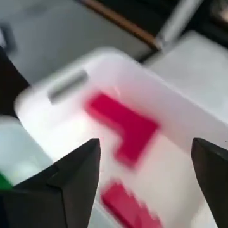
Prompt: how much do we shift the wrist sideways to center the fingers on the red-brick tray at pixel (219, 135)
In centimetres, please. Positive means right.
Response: +9.6

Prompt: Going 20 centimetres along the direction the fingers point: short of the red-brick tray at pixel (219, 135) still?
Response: No

